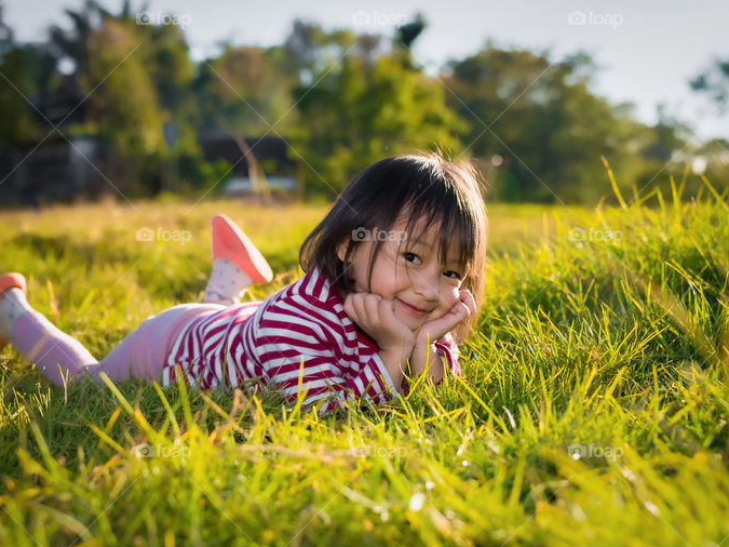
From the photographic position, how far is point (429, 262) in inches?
95.4

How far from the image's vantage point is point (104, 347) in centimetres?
356

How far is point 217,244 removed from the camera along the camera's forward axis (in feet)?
12.0

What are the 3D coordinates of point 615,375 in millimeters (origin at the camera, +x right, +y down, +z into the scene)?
(863, 351, 2250)

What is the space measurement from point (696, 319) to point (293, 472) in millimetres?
1611

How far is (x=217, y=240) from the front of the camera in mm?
3639

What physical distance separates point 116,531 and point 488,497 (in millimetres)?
773

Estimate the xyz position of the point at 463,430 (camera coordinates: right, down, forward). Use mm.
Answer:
(289, 456, 1899)

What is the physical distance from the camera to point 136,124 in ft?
104

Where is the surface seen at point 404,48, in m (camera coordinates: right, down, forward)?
(1.81, -10.19, 29.09)

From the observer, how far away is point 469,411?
1.95 metres

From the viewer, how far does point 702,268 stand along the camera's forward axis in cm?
290

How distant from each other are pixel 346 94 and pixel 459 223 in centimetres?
2564

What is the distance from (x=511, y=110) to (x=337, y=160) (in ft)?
45.3

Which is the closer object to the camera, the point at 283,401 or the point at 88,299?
the point at 283,401

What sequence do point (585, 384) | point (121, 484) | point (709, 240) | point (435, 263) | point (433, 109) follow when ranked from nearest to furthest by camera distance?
point (121, 484)
point (585, 384)
point (435, 263)
point (709, 240)
point (433, 109)

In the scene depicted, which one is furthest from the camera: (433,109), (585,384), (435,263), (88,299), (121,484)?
(433,109)

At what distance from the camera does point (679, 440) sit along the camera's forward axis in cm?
169

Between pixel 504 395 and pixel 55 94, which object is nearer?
pixel 504 395

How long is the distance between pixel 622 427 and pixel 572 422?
4.9 inches

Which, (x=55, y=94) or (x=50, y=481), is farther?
(x=55, y=94)

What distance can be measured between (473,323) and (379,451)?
4.79 ft

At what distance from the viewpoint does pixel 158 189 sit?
3060cm
